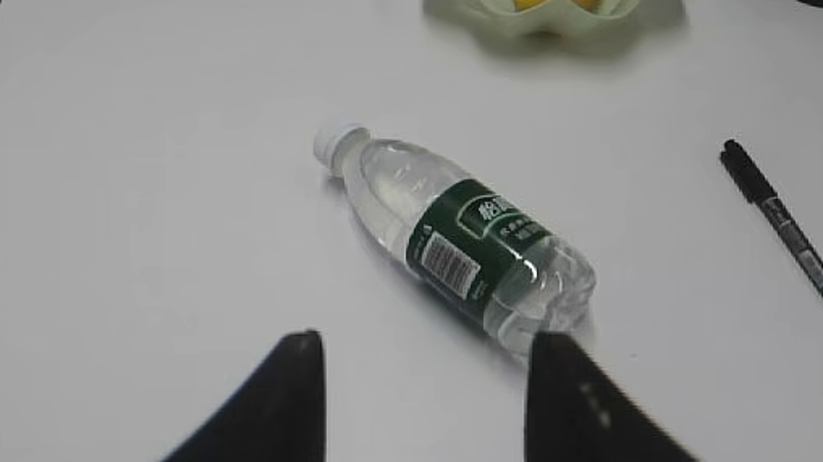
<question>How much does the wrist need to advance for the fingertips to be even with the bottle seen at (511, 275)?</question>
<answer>22.7 cm</answer>
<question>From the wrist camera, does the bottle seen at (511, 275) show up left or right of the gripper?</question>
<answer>right</answer>
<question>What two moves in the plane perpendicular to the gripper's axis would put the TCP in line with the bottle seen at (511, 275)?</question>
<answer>4.5 cm right, 9.7 cm down</answer>
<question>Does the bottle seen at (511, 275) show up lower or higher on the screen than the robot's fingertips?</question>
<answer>higher</answer>
